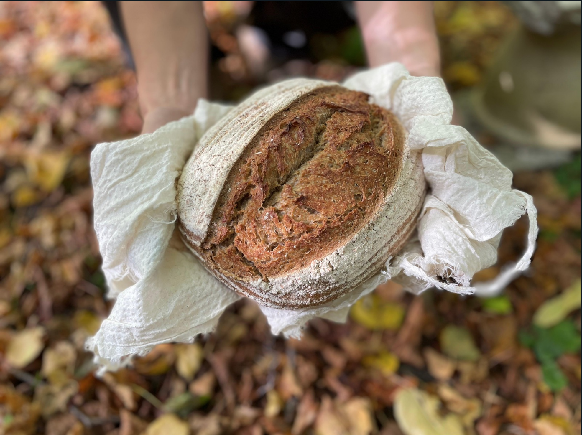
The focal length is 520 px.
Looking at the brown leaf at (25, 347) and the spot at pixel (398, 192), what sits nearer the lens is the spot at pixel (398, 192).
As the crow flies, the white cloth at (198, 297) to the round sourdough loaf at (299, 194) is 16 cm.
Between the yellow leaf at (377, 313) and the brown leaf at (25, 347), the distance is 51 cm.
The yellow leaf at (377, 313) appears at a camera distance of 78 cm.
